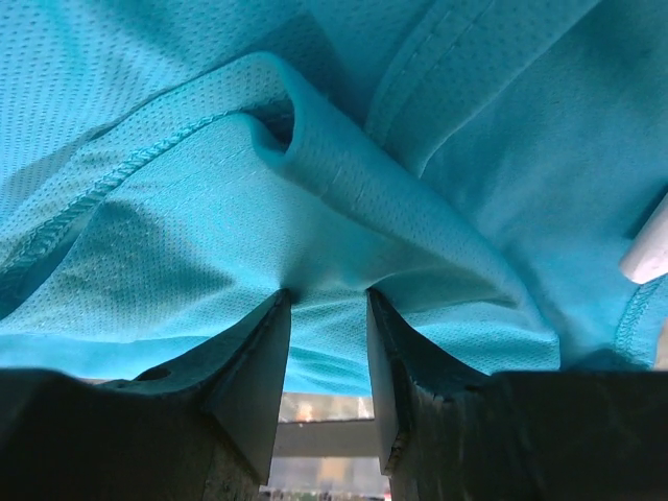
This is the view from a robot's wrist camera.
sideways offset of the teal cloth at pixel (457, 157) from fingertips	right by 3.3 cm
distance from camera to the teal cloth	9.8 cm
